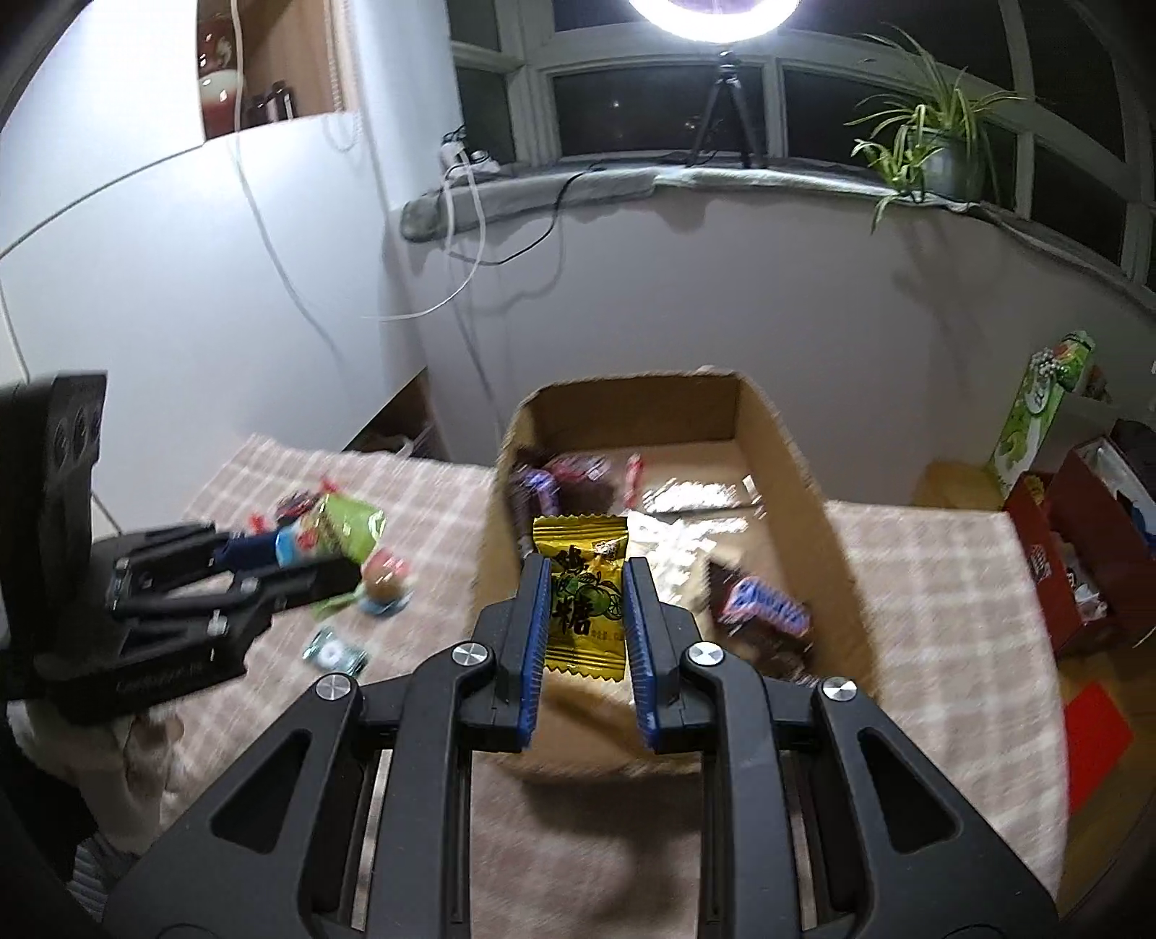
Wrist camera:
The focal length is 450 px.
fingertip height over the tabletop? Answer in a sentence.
To bring its tips level with the tabletop, the hand must descend 113mm.

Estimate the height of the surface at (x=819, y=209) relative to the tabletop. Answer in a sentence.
The surface at (x=819, y=209) is 140mm above the tabletop.

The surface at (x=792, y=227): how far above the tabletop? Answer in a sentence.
Relative to the tabletop, the height of the surface at (x=792, y=227) is 110mm.

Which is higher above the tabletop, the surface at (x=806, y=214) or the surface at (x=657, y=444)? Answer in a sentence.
Of the surface at (x=806, y=214) and the surface at (x=657, y=444), the surface at (x=806, y=214) is higher.

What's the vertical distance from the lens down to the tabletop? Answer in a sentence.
The camera is 224mm above the tabletop.

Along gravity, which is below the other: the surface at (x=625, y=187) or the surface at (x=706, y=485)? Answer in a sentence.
The one that's lower is the surface at (x=706, y=485).

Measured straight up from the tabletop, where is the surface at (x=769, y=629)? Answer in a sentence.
The surface at (x=769, y=629) is 44mm above the tabletop.

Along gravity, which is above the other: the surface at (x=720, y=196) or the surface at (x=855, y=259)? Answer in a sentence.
Of the surface at (x=720, y=196) and the surface at (x=855, y=259), the surface at (x=720, y=196) is higher.

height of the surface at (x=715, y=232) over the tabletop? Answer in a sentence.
The surface at (x=715, y=232) is 94mm above the tabletop.

